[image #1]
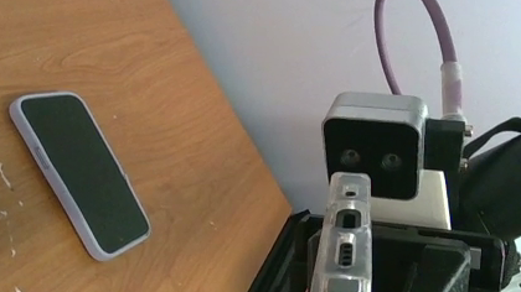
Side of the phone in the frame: left.
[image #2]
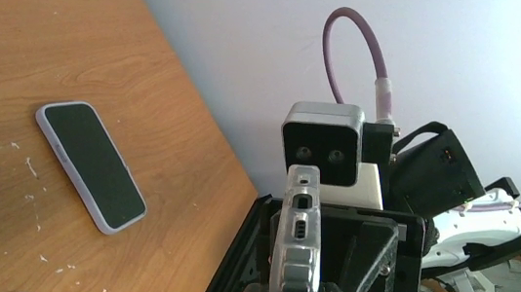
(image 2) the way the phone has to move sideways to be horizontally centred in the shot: right.
